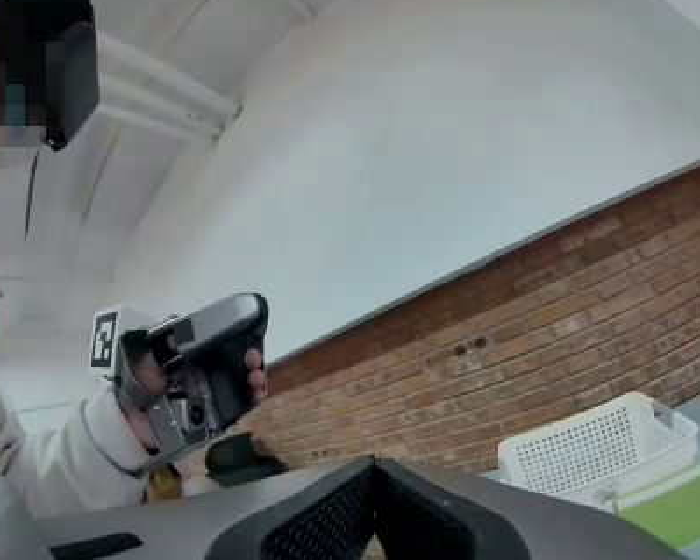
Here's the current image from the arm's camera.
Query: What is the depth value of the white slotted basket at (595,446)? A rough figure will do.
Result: 0.36 m
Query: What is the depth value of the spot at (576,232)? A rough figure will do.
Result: 0.63 m
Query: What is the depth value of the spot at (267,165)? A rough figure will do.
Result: 1.12 m
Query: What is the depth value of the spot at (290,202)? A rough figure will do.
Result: 1.02 m
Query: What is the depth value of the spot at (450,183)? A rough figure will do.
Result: 0.72 m
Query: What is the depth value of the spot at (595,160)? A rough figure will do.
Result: 0.52 m
